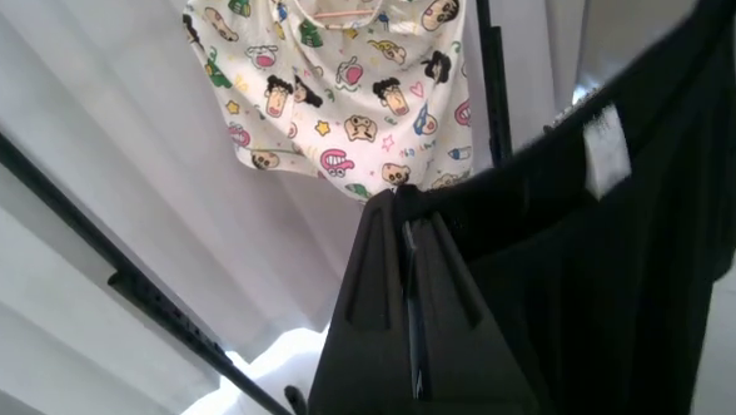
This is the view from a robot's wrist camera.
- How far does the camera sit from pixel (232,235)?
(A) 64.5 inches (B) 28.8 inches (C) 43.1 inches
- (C) 43.1 inches
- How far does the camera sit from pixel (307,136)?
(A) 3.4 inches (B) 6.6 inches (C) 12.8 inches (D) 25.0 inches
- (D) 25.0 inches
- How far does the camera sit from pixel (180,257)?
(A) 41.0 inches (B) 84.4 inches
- (A) 41.0 inches
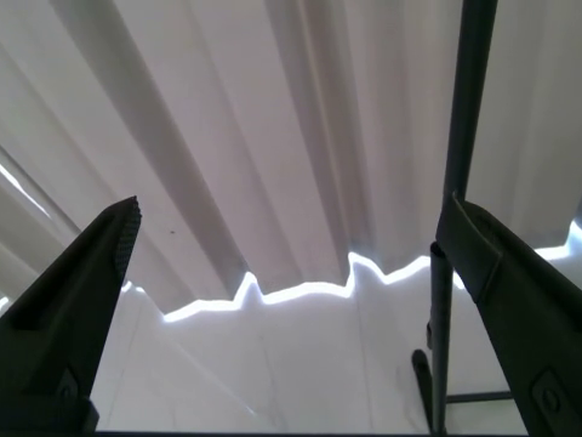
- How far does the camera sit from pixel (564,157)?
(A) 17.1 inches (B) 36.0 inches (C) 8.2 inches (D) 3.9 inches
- (B) 36.0 inches
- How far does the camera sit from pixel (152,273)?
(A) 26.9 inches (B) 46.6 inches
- (B) 46.6 inches
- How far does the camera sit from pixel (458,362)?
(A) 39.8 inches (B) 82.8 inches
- (A) 39.8 inches
